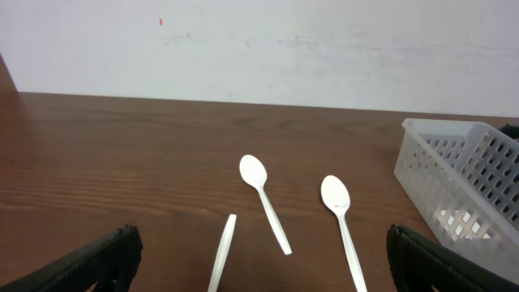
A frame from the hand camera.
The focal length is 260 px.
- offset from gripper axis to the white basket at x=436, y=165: 7.9 inches to the right, 3.1 inches down
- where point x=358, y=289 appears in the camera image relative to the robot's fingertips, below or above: below
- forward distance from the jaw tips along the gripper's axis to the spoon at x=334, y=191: 8.8 inches
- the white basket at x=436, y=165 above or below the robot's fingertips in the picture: above
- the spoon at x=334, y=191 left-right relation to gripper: right
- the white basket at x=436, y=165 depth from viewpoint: 11.8 inches
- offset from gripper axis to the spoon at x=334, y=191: 3.9 inches to the right, 5.5 inches down
